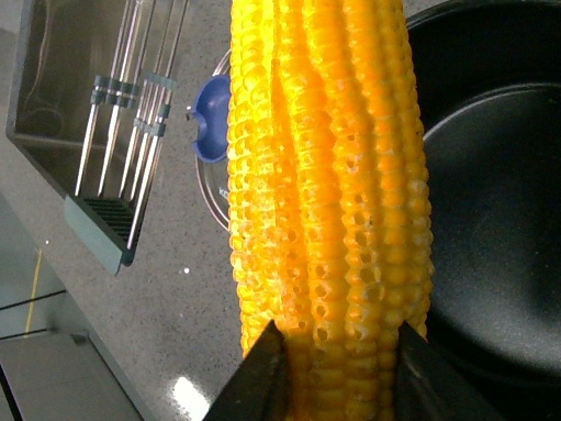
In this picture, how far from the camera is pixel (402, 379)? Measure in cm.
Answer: 8.4 cm
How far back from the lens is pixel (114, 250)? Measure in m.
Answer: 0.506 m
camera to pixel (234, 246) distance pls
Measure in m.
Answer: 0.104 m
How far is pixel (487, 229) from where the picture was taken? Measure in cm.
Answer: 21.9 cm
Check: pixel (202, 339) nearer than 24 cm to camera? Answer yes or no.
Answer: no
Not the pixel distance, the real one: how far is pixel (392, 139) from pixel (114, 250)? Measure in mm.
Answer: 470 mm
